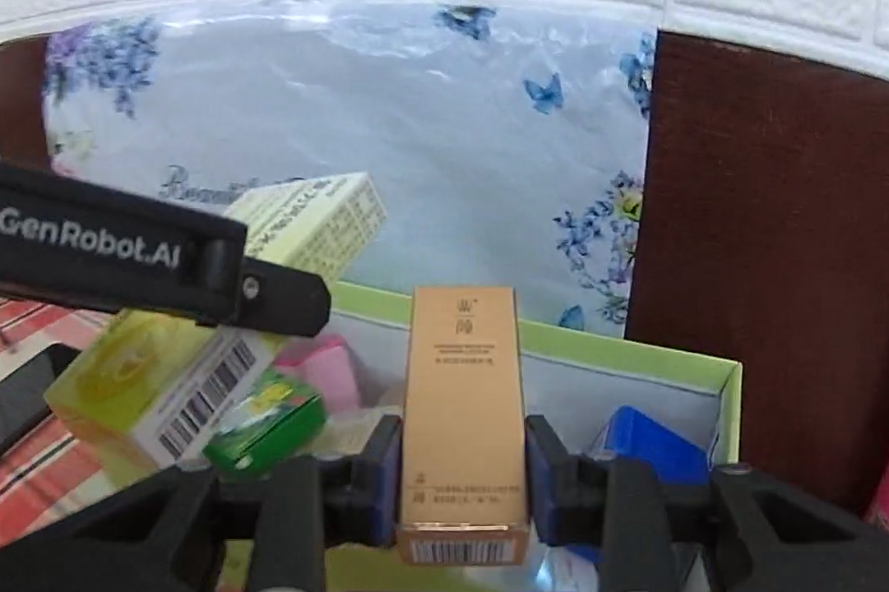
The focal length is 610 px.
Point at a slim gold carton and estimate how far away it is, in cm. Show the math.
Pixel: (462, 404)
Edge pixels: (404, 426), (524, 426)
Span in the image = 524 - 404 = 120 px
Actual span ≈ 2.7 cm
Distance = focal length · actual span / span in the image = 610 · 2.7 / 120 = 13.7 cm
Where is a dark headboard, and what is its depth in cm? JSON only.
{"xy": [813, 257], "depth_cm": 25.5}
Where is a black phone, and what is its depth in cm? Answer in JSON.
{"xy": [11, 404], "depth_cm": 35.1}
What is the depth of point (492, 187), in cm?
30.9
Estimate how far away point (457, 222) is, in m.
0.324
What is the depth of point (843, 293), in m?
0.255
